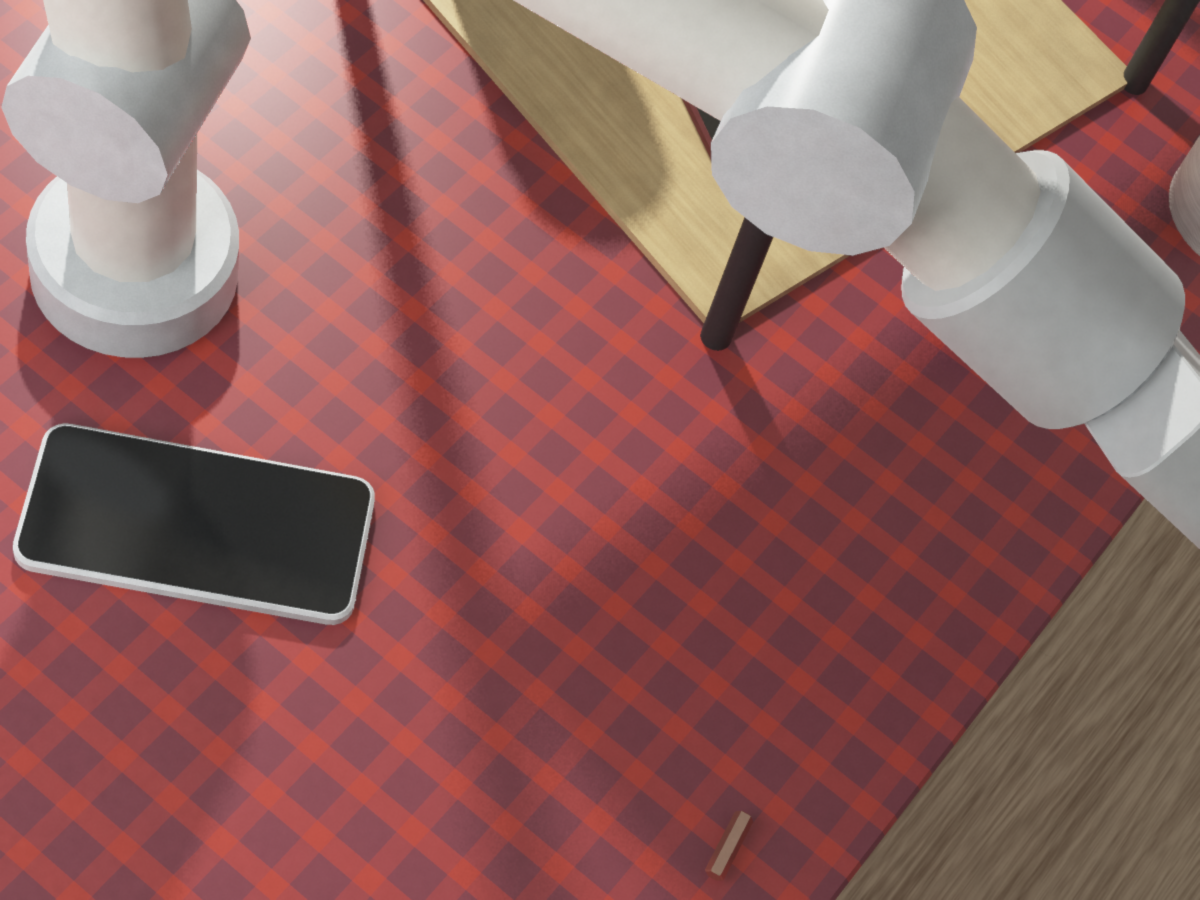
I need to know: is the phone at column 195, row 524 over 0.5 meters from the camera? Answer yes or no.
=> yes
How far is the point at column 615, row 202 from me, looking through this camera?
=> 1.073 meters
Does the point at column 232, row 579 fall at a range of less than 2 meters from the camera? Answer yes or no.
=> yes
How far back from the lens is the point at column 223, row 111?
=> 1.068 meters
